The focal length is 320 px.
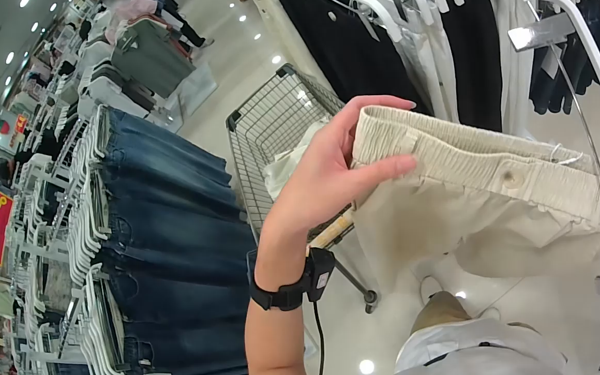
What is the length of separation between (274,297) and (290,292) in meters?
0.02

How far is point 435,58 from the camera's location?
466 millimetres

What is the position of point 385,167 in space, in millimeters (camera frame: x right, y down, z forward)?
(72, -18, 265)

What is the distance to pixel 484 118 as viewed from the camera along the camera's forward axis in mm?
646

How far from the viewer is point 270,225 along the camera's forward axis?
0.30 meters

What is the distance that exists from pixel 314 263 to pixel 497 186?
22.4cm

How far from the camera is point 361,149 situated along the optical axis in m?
0.27

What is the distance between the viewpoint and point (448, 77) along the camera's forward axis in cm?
49.3

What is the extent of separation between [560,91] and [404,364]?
903 millimetres

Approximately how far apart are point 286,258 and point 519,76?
2.195 ft

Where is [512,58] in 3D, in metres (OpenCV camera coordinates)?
(0.428, -0.298, 0.534)

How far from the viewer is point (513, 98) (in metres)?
0.66

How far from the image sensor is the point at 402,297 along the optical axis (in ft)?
4.55

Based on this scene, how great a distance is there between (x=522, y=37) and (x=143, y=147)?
63.75 inches

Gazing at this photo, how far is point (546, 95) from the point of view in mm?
738

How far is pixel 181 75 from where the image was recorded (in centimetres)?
269.1

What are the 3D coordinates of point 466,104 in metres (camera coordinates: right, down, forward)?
(0.337, -0.186, 0.589)
